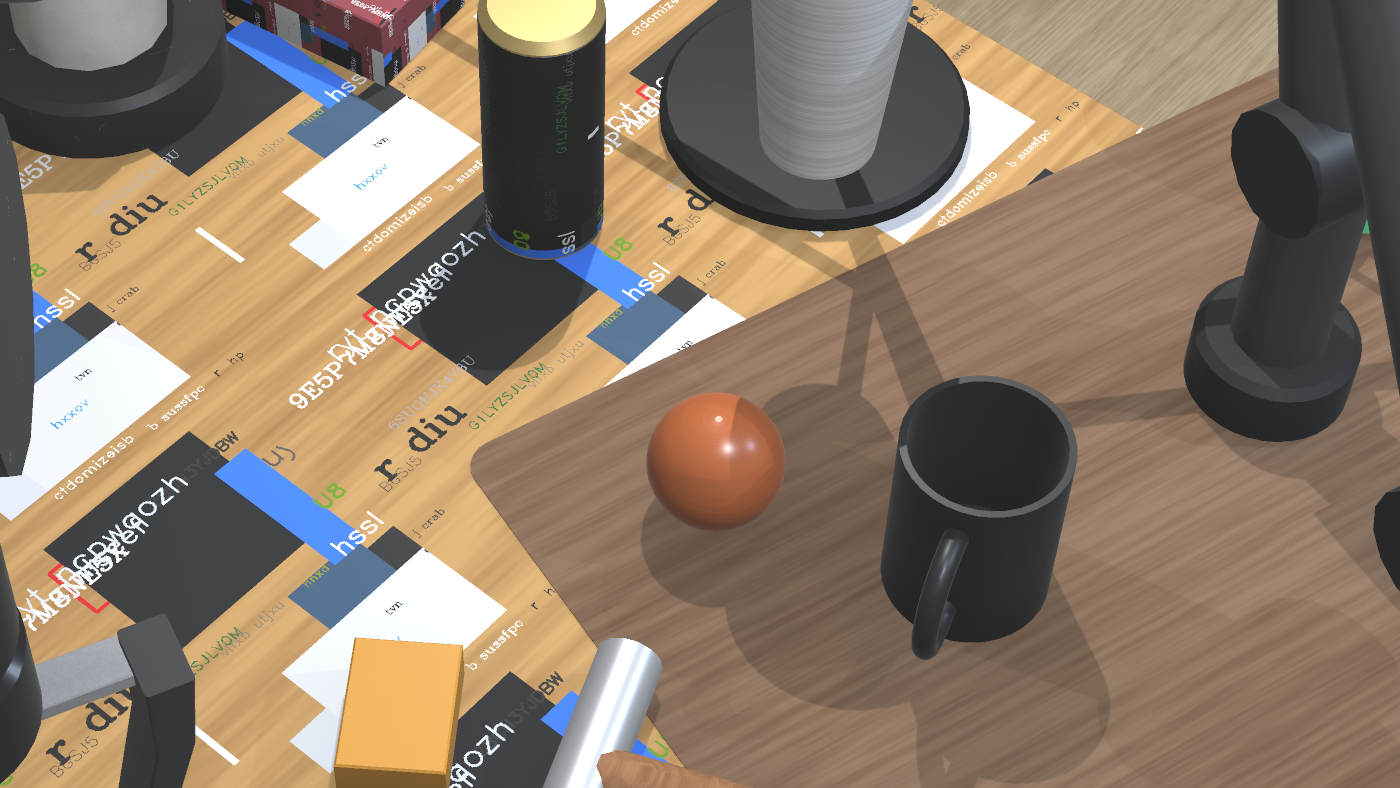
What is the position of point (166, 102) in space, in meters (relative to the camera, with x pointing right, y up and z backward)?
(-0.239, 0.130, -1.303)

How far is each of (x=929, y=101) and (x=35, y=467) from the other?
0.435 m

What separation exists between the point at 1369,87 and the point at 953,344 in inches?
10.47

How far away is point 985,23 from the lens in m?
2.598

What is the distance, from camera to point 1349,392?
4.075ft

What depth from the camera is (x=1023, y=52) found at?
2.577 meters

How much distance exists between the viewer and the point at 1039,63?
256.9 centimetres

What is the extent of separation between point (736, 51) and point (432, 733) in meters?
0.396

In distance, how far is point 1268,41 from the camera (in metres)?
2.596

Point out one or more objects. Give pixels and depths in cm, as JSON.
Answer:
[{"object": "can", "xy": [542, 123], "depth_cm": 121.5}, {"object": "ball", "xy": [716, 462], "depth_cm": 115.7}]

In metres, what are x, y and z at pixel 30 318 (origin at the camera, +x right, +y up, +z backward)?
(-0.171, 0.019, -0.743)

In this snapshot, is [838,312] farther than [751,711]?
Yes

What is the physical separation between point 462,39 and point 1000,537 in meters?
0.410

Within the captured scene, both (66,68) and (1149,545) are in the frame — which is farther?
(66,68)

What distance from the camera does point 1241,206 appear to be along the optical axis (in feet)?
4.337

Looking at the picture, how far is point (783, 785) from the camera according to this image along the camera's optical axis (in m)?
1.125

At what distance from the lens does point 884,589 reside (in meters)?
1.184
